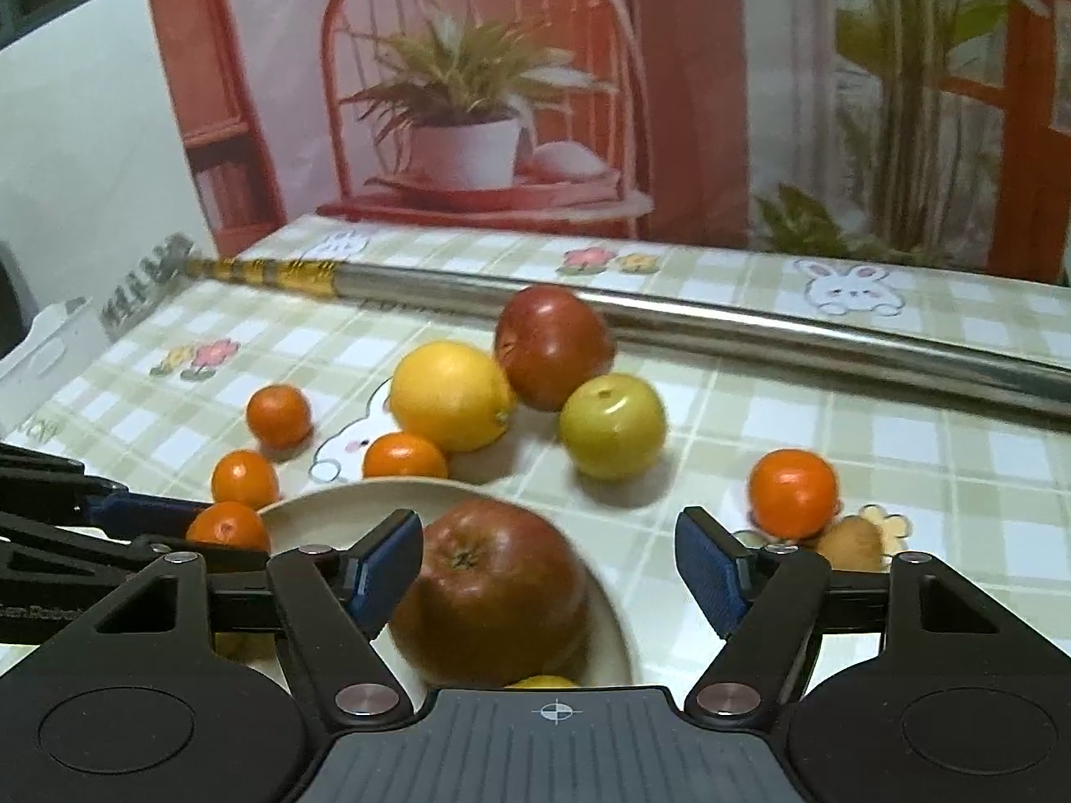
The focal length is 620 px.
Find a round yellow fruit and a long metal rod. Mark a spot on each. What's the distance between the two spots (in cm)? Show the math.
Round yellow fruit: at (452, 396), depth: about 27.7 cm
Long metal rod: at (1004, 384), depth: about 25.9 cm
Offset in the image plane: about 28.2 cm
Depth offset = 27.7 - 25.9 = 1.8 cm
Straight-line distance = sqrt(offset in the image plane^2 + depth offset^2) = sqrt(28.2^2 + 1.8^2) = 28.3 cm
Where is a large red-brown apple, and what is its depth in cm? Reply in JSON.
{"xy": [493, 611], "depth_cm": 16.7}
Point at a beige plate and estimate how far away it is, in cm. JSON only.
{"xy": [337, 514], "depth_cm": 25.3}
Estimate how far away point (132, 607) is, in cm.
6.4
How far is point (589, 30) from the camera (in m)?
0.574
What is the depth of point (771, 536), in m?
0.237
